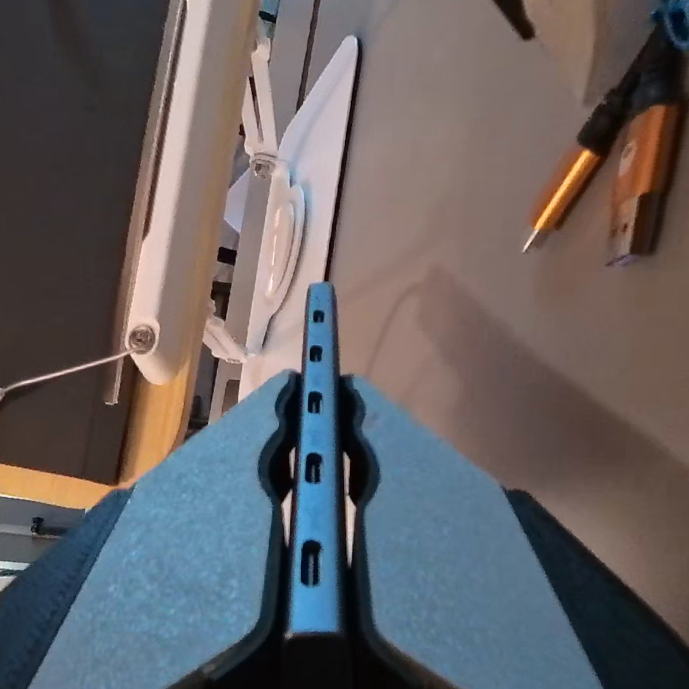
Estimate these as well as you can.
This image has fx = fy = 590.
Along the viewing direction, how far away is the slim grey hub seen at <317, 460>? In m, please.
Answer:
0.100
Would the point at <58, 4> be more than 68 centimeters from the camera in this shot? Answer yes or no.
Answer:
No
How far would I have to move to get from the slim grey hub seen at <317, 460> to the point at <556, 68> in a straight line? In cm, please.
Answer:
14.1
